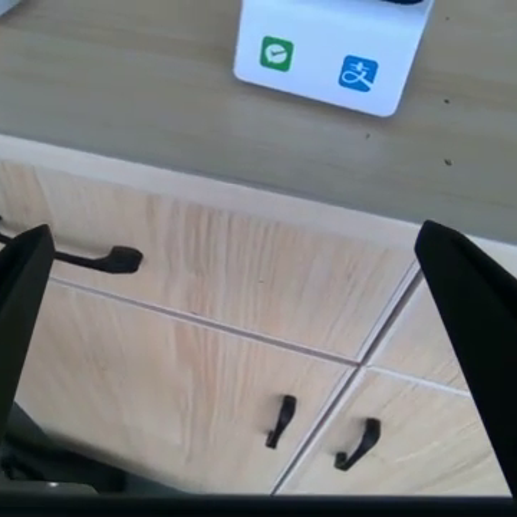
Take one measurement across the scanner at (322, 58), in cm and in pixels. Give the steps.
Real size ≈ 9.3 cm
Edges: (234, 58), (414, 58)
Size in the image = 414 − 234 = 180 px
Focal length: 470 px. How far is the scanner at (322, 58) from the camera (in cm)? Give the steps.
Distance from the camera = focal length × real size ÷ size in the image = 470 × 9.3 ÷ 180 = 24.3 cm
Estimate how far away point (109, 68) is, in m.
0.286
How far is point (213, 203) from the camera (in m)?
0.250
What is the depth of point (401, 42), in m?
0.227
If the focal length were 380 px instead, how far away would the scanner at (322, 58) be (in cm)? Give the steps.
Distance from the camera = focal length × real size ÷ size in the image = 380 × 9.3 ÷ 180 = 19.6 cm
